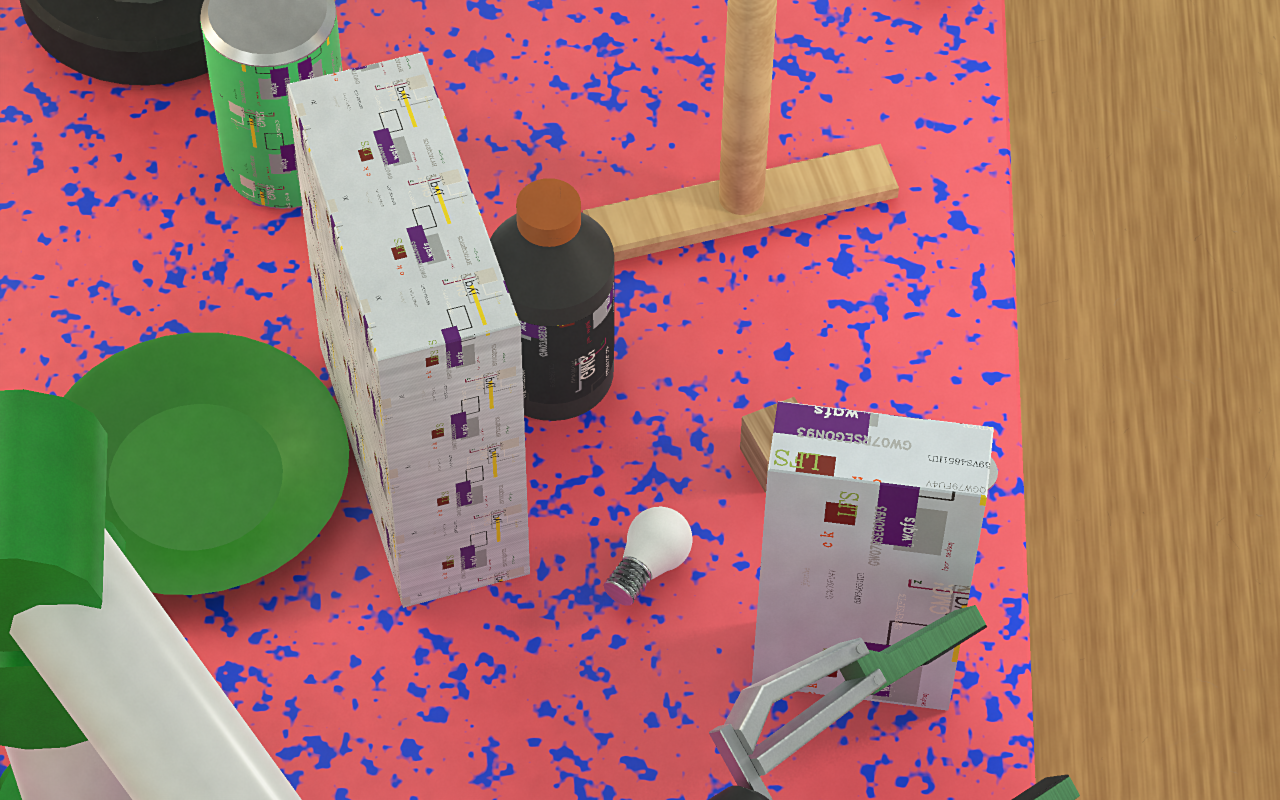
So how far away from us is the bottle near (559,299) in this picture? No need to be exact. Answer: The camera is 5 ft from the bottle near (559,299).
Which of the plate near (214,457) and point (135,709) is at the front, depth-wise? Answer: Point (135,709) is the nearer one.
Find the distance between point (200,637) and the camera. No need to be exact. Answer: 5 ft, roughly.
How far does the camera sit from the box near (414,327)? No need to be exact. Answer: It's roughly 5 ft from the lens.
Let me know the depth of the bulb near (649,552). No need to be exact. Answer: Around 5 ft.
